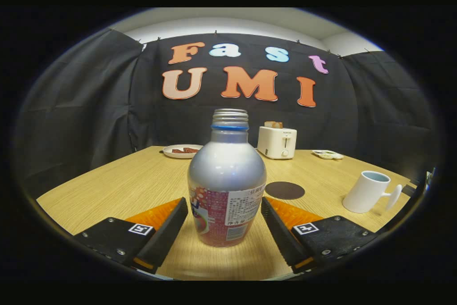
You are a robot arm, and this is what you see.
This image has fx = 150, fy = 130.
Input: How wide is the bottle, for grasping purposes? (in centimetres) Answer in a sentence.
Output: To fit around the bottle, the fingers should spread 6.2 centimetres.
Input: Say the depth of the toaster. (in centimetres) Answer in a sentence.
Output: The z-distance from the camera to the toaster is 52.1 centimetres.
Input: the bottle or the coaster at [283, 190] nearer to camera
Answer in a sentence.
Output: Looking at the bottle and the coaster at [283, 190], the camera sits closer to the bottle.
